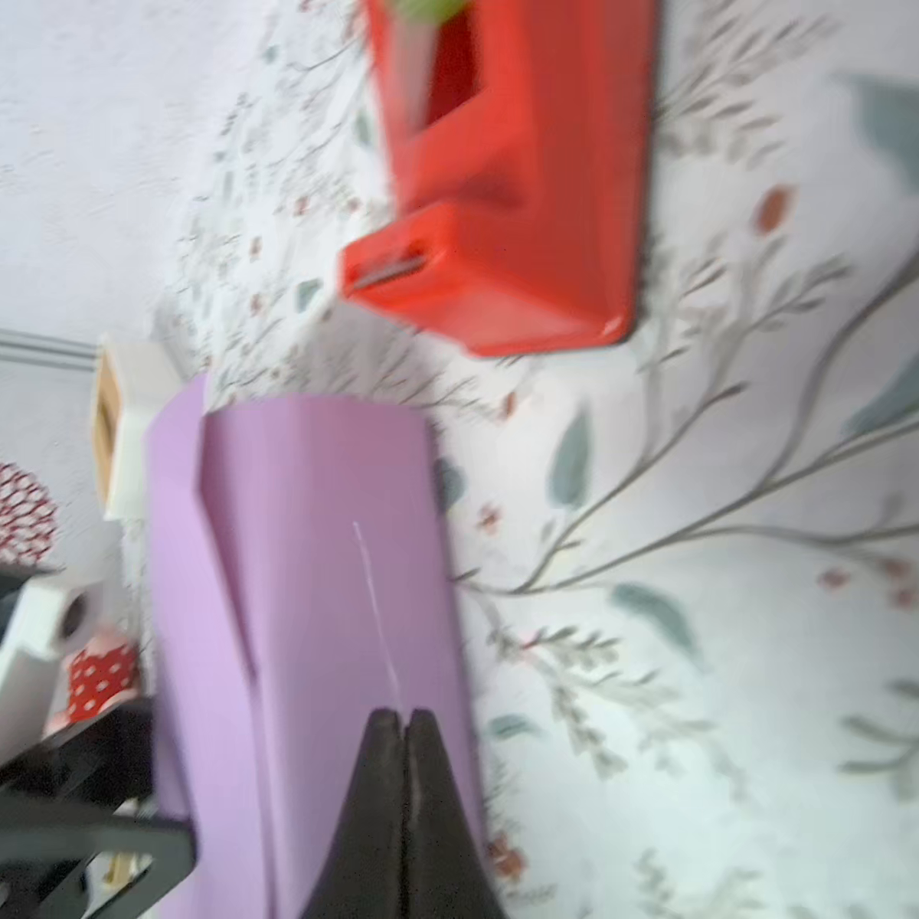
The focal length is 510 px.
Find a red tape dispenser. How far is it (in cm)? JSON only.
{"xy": [503, 263], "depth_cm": 11.5}
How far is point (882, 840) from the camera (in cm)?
9.9
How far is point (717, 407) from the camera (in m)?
0.126
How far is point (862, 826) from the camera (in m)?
0.101
